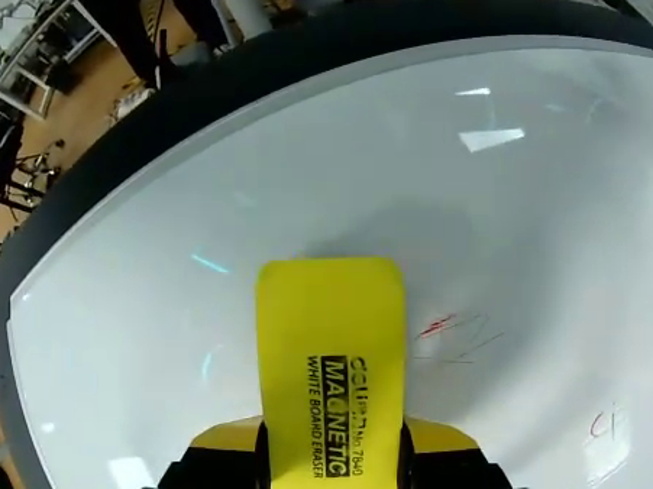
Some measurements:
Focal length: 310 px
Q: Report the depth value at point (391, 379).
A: 9.0 centimetres
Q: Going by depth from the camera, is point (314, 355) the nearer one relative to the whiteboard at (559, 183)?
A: Yes
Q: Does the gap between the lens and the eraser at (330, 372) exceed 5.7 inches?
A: No
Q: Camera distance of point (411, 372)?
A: 11.4 centimetres
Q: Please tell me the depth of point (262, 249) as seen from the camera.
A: 13.9 centimetres
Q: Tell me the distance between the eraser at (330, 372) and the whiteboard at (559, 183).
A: 14.2 centimetres
